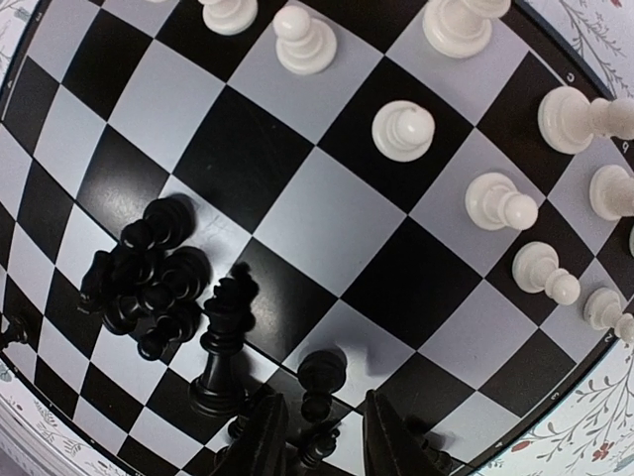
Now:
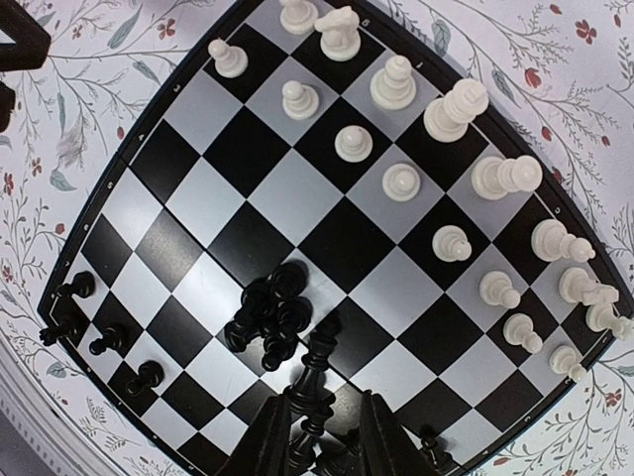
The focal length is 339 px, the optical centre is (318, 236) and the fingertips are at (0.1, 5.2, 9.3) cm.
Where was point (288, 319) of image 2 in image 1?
[164, 282]
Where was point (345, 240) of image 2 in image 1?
[235, 150]
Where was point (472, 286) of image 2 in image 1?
[452, 201]
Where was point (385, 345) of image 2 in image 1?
[326, 309]
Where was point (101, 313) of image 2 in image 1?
[7, 300]
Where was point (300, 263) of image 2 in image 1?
[180, 197]
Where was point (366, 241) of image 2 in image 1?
[266, 146]
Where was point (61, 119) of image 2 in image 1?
out of view
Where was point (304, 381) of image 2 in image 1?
[211, 372]
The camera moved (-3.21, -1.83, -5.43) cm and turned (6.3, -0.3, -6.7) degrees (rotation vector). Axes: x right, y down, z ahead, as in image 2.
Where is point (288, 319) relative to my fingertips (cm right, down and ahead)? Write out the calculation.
Match in image 1: (164, 282)
Lens distortion: significant, but it mostly cancels in the depth
With the camera's turn undone = (164, 282) rotated by (-6.3, 0.3, 6.7) degrees = (157, 302)
Disparity in x = 157 - 288 = -131 px
Pixels from centre = 157 - 318 = -161 px
Depth = (focal length * move right - pixels from centre * move ahead) / disparity = (339 * (-3.21) - (-161) * (-5.43)) / (-131) = (-1088.19 - 874.23) / (-131) = -1962.42 / (-131) = 15.0 cm
Right of the camera = (x - centre x) * depth / focal length = (288 - 318) * 15.0 / 339 = -1.3 cm
Down from the camera = (y - centre y) * depth / focal length = (319 - 236) * 15.0 / 339 = 3.7 cm
Offset = (right, down, depth) - fingertips = (-1.3, 3.7, 15.0) - (0.1, 5.2, 9.3) = (-1.4, -1.5, 5.7) cm
Would the fingertips close on that exact spot? no
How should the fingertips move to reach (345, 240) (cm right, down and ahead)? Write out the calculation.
Match in image 1: (235, 150)
Lens distortion: small
With the camera's turn undone = (235, 150) rotated by (-6.3, 0.3, 6.7) degrees = (247, 180)
Disparity in x = 247 - 345 = -98 px
Pixels from centre = 247 - 318 = -71 px
Depth = (focal length * move right - pixels from centre * move ahead) / disparity = (339 * (-3.21) - (-71) * (-5.43)) / (-98) = (-1088.19 - 385.53) / (-98) = -1473.72 / (-98) = 15.0 cm
Right of the camera = (x - centre x) * depth / focal length = (345 - 318) * 15.0 / 339 = 1.2 cm
Down from the camera = (y - centre y) * depth / focal length = (240 - 236) * 15.0 / 339 = 0.2 cm
Offset = (right, down, depth) - fingertips = (1.2, 0.2, 15.0) - (0.1, 5.2, 9.3) = (1.1, -5.0, 5.7) cm
Would the fingertips close on that exact spot? no
